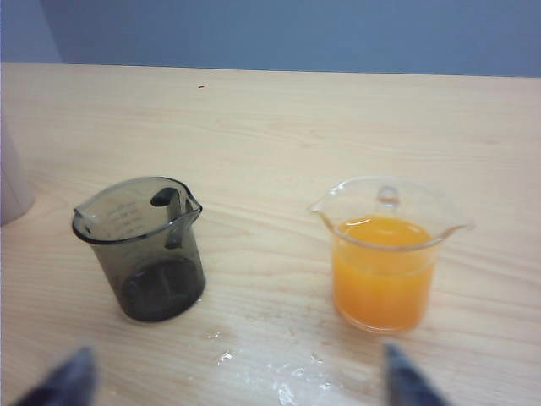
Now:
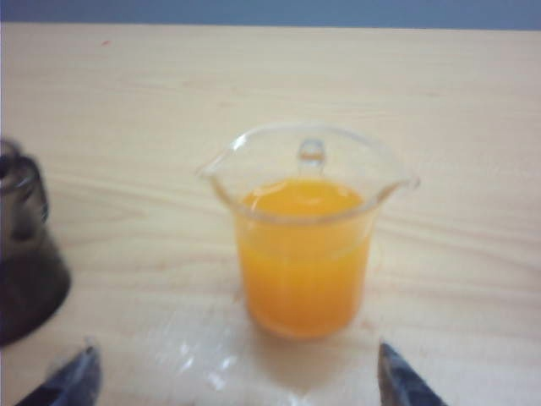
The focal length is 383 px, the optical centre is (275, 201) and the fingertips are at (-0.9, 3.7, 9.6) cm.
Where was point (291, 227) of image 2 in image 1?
[376, 252]
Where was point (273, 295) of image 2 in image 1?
[358, 299]
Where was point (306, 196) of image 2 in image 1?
[384, 229]
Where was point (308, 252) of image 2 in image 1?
[387, 270]
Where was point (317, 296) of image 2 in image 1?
[391, 302]
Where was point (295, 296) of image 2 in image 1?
[375, 301]
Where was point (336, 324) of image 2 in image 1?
[404, 325]
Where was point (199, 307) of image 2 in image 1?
[299, 304]
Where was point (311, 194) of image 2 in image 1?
[388, 228]
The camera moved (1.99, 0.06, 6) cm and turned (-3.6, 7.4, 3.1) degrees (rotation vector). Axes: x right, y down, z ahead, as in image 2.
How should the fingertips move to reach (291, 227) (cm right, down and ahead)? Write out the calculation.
Same point in image 1: (376, 252)
Lens distortion: small
With the camera's turn undone = (376, 252) rotated by (3.6, -7.4, -3.1) degrees = (326, 223)
Shift in x = 326 − 291 = 35 px
Pixels from centre = 326 − 275 = 51 px
Depth = (focal length × move right − pixels from centre × move ahead) ÷ shift = (383 × 1.99 − 51 × 6) ÷ 35 = (762.17 − 306) ÷ 35 = 456.17 ÷ 35 = 13.0 cm
Right of the camera = (x − centre x) × depth ÷ focal length = (291 − 275) × 13.0 ÷ 383 = 0.5 cm
Down from the camera = (y − centre y) × depth ÷ focal length = (227 − 201) × 13.0 ÷ 383 = 0.9 cm
From the fingertips = (right, down, depth) − fingertips = (0.5, 0.9, 13.0) − (-0.9, 3.7, 9.6) = (1.4, -2.8, 3.4) cm
Between the fingers? no
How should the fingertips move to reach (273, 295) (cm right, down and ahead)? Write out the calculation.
Same point in image 1: (358, 299)
Lens distortion: small
With the camera's turn undone = (358, 299) rotated by (3.6, -7.4, -3.1) degrees = (311, 269)
Shift in x = 311 − 273 = 38 px
Pixels from centre = 311 − 275 = 36 px
Depth = (focal length × move right − pixels from centre × move ahead) ÷ shift = (383 × 1.99 − 36 × 6) ÷ 38 = (762.17 − 216) ÷ 38 = 546.17 ÷ 38 = 14.4 cm
Right of the camera = (x − centre x) × depth ÷ focal length = (273 − 275) × 14.4 ÷ 383 = -0.1 cm
Down from the camera = (y − centre y) × depth ÷ focal length = (295 − 201) × 14.4 ÷ 383 = 3.5 cm
From the fingertips = (right, down, depth) − fingertips = (-0.1, 3.5, 14.4) − (-0.9, 3.7, 9.6) = (0.8, -0.2, 4.8) cm
Between the fingers? no
